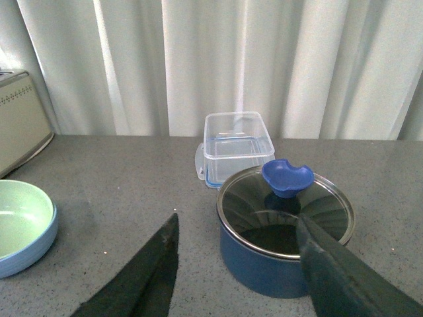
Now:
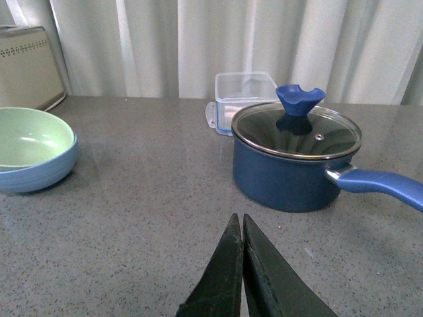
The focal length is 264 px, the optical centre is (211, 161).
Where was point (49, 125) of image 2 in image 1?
[28, 196]
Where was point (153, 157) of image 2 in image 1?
[139, 221]
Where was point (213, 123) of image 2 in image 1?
[202, 173]
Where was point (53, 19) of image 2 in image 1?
[38, 63]
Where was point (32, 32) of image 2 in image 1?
[15, 80]
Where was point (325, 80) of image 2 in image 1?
[319, 117]
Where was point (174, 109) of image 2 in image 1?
[163, 152]
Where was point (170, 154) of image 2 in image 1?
[157, 216]
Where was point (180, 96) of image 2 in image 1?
[171, 134]
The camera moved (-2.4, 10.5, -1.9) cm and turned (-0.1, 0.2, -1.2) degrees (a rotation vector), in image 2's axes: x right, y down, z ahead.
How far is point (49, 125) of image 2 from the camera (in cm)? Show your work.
Same point in image 1: (28, 196)
Lens distortion: small
Corrected for the turn = (28, 196) rotated by (0.1, -0.2, 1.2) degrees = (26, 192)
Parallax in y = 192 - 125 = 67 px
Pixels from centre = 192 - 161 = 31 px
Depth = (focal length · move down - pixels from centre · move ahead) / parallax = (264 · 10.5 - 31 · (-1.9)) / 67 = (2772 - (-58.9)) / 67 = 2830.9 / 67 = 42.3 cm
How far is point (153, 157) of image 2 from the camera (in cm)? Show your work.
Same point in image 1: (139, 221)
Lens distortion: small
Corrected for the turn = (139, 221) rotated by (0.1, -0.2, 1.2) degrees = (137, 219)
Parallax in y = 219 - 157 = 62 px
Pixels from centre = 219 - 161 = 58 px
Depth = (focal length · move down - pixels from centre · move ahead) / parallax = (264 · 10.5 - 58 · (-1.9)) / 62 = (2772 - (-110.2)) / 62 = 2882.2 / 62 = 46.5 cm
